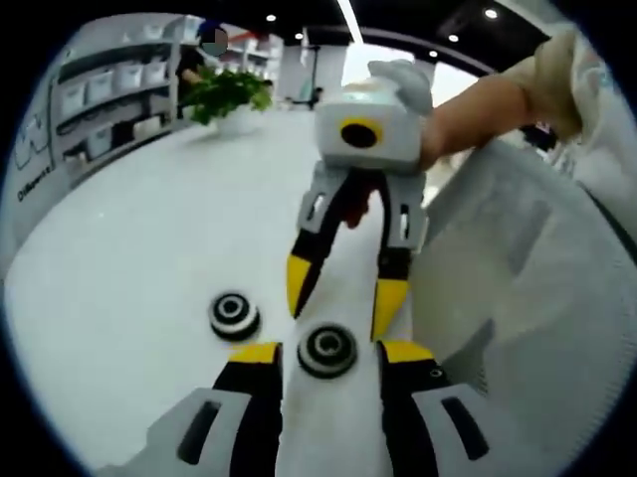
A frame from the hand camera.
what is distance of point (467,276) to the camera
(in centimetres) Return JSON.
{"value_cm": 19.6}
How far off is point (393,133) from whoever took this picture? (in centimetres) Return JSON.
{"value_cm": 11.3}
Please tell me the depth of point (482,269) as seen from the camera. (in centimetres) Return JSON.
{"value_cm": 18.1}
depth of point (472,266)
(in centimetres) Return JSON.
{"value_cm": 19.5}
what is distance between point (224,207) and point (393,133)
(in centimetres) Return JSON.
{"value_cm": 27.4}
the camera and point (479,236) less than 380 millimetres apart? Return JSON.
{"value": true}
